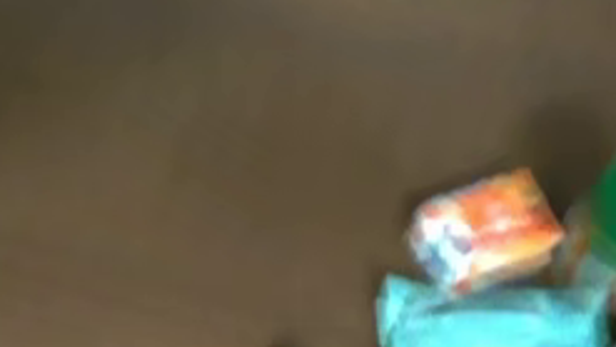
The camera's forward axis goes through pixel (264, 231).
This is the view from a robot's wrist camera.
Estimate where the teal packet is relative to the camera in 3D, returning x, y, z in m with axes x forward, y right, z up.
(0.443, 0.122, -0.059)
